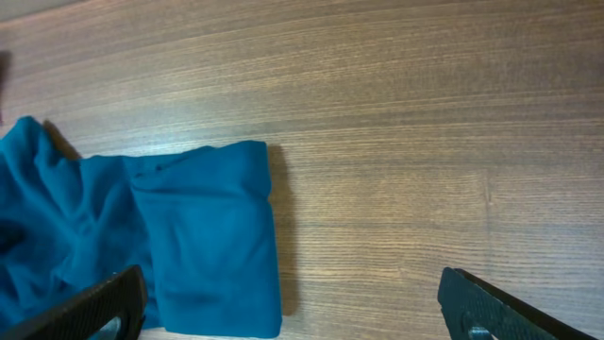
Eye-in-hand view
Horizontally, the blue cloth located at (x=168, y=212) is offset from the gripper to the left.
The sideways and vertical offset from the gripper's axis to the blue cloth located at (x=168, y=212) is 13.6 cm left and 10.1 cm down.
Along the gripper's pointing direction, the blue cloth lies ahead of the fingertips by 19.5 cm.
